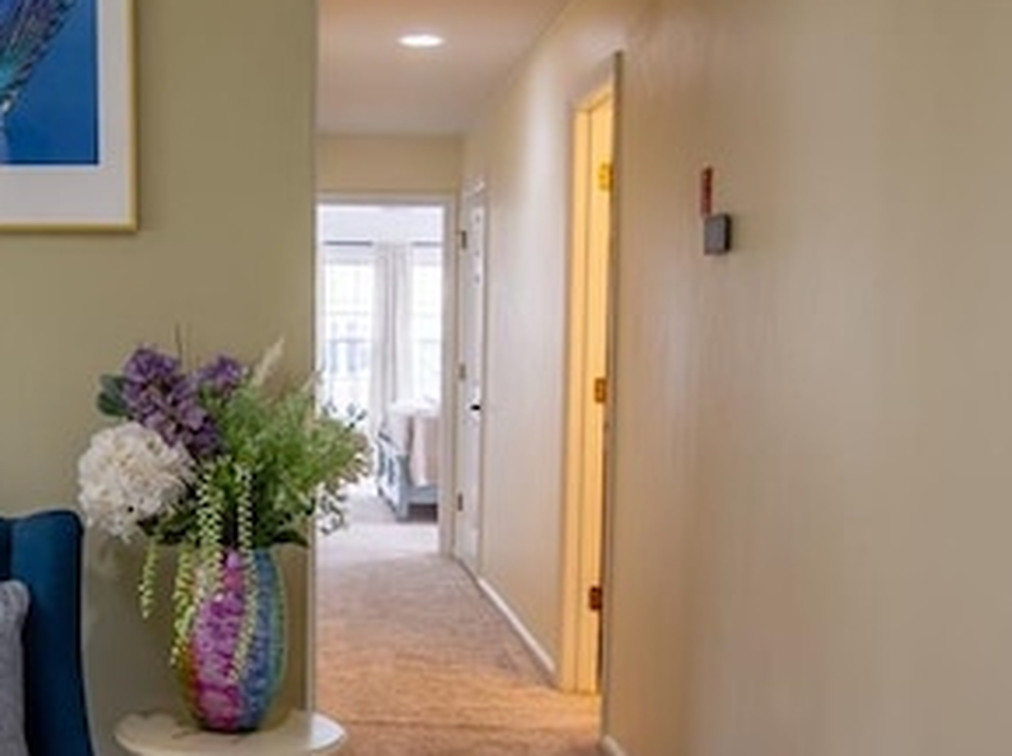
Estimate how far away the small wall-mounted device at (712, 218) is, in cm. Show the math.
Edge pixels: (710, 165), (714, 257)
Physical span ≈ 20.1 cm
Span in the image = √((714 - 710)² + (257 - 165)²) = 92 px
Focal length ≈ 1750 px
Depth = focal length · physical span / span in the image = 1750 · 20.1 / 92 = 382.3 cm
